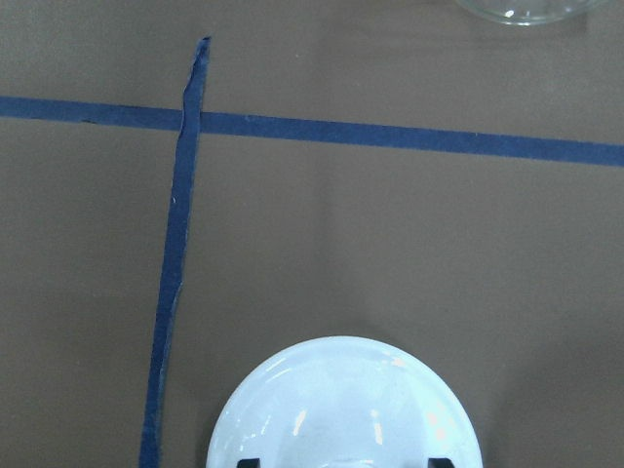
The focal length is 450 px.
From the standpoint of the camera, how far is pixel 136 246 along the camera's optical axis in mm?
201

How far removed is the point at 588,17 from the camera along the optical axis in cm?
20.4

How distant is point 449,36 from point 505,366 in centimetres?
14.8

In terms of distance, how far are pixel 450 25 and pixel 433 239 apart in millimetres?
98

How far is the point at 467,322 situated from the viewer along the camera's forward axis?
19.4 cm

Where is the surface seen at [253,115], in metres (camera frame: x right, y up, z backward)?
(-0.026, 0.054, -0.205)

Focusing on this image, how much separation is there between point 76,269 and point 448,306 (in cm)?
16.5

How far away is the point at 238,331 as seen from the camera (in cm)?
19.7

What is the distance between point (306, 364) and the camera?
0.190 metres

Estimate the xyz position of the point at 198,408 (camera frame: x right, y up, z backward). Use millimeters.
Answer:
(-49, -74, -194)

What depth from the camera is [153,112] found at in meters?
0.206

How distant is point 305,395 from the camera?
0.190m

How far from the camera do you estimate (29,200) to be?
0.671 feet

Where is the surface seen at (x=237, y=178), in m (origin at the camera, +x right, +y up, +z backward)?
(-0.033, 0.026, -0.203)

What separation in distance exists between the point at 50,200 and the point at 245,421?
0.131 metres

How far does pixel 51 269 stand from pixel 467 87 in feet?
0.667

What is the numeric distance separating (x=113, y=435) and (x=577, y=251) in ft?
0.708

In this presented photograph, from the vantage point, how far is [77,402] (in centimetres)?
19.6
